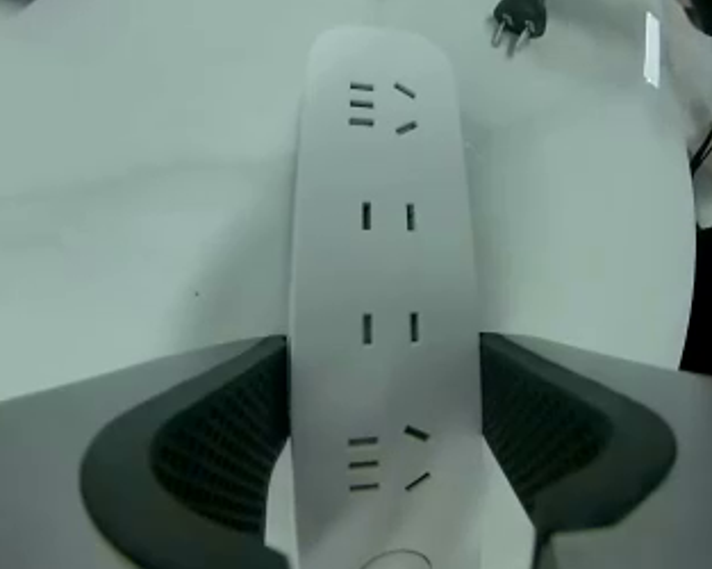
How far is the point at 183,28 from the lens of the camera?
117 millimetres

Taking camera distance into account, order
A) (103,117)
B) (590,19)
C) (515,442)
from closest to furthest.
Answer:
(515,442), (103,117), (590,19)

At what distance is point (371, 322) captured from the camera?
93mm

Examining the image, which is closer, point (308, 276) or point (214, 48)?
point (308, 276)

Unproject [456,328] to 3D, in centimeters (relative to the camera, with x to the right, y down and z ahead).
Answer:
(2.8, 1.3, 9.8)

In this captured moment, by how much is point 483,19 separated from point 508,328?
0.515 ft

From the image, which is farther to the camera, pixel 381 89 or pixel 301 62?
pixel 301 62

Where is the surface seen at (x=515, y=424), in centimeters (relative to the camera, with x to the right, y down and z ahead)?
(3.7, 3.6, 8.1)

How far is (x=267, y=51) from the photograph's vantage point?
0.12 m

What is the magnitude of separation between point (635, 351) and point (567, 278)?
5.7cm

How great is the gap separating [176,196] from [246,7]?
0.09m

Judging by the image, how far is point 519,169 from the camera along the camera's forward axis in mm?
136

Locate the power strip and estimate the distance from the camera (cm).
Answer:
[381, 271], 9.4 cm

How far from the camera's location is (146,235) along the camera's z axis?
11.6 cm

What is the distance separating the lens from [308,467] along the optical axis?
0.301 feet

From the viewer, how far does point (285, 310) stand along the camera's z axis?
4.78 inches

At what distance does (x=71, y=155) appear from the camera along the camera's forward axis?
0.11 m

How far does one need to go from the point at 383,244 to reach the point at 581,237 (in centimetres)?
10.6
